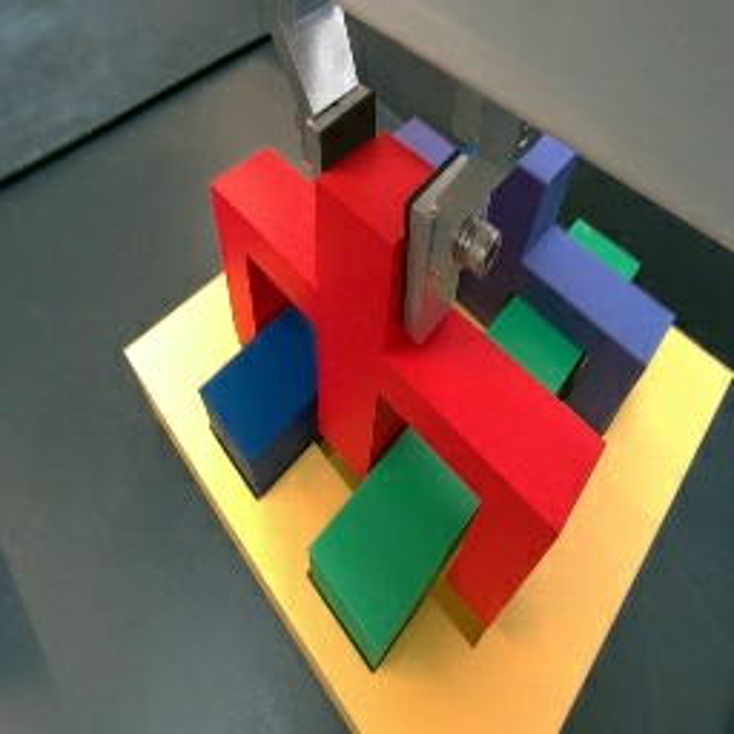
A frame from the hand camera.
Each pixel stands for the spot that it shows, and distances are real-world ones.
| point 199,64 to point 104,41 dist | 81 mm |
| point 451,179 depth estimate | 112 mm |
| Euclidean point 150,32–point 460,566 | 443 mm |
